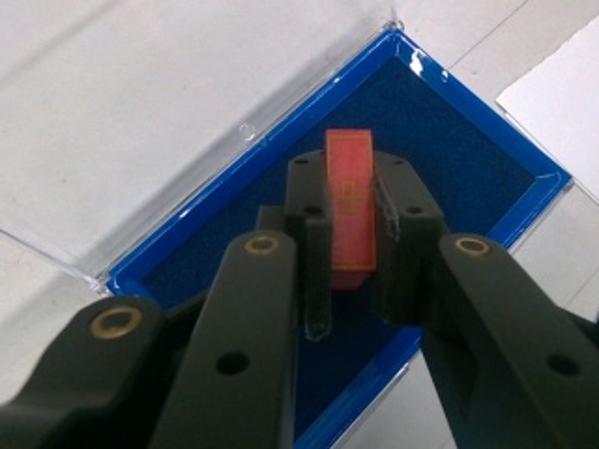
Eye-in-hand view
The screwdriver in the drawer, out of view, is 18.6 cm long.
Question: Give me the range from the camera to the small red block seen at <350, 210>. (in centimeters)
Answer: The small red block seen at <350, 210> has a depth from the camera of 10.4 cm.

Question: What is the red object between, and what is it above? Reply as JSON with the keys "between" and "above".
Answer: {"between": "the two gripper fingers", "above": "the dark blue pad in the blue-rimmed case"}

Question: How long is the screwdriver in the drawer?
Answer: 18.6 cm

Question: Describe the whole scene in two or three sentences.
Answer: A dark robot gripper is holding a small red block between its two fingers. Behind it is an open blue-rimmed case with a dark blue pad inside and a clear lid. The case rests on a pale surface, with a white, paper-like item at the right edge.

